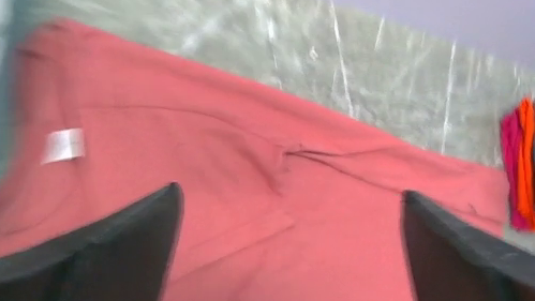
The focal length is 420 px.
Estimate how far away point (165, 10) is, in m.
0.461
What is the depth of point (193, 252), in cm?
41.3
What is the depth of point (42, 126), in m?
0.375
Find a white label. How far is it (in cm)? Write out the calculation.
Position in the image: (63, 145)
Endpoints: (59, 131), (64, 160)
Apparent size = sqrt((64 - 59)**2 + (160 - 131)**2) = 29 px
True size ~ 2.7 cm
Depth = focal length * true size / apparent size = 420 * 2.7 / 29 = 39.1 cm
